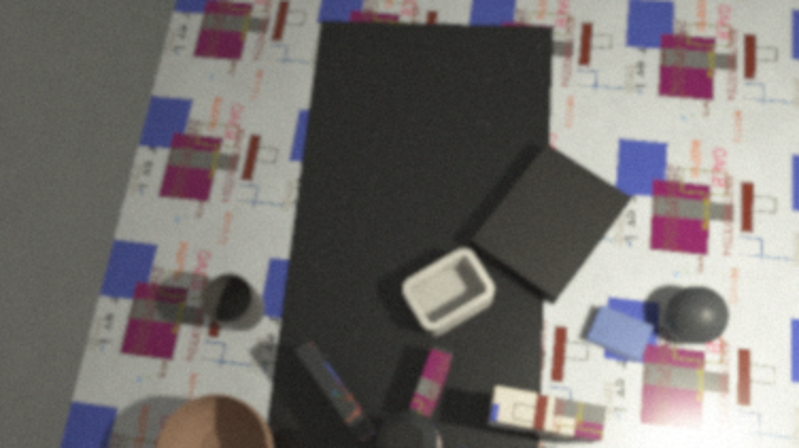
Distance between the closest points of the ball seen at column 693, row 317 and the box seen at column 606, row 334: 1 cm
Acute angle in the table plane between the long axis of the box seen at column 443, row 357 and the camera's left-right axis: 69°
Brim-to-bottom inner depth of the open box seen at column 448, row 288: 3 cm
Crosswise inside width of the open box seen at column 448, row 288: 4 cm
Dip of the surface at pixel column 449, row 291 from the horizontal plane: 0°
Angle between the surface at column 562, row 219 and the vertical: 90°
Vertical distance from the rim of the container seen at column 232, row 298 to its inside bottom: 4 cm
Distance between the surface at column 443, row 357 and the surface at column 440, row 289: 8 cm
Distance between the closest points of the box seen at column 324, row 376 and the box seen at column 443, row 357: 4 cm
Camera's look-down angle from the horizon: 69°
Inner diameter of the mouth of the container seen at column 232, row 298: 5 cm
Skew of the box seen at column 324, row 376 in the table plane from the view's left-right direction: 53°
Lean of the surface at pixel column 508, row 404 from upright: 90°
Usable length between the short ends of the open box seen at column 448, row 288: 7 cm
